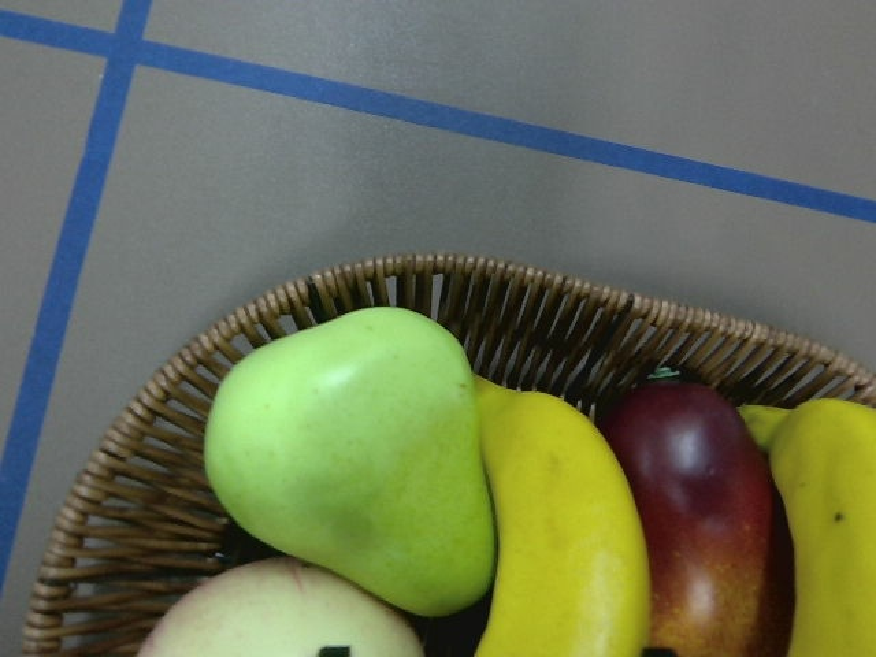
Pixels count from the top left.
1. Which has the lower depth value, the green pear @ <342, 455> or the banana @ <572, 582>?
banana
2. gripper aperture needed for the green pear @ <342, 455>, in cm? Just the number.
6.8
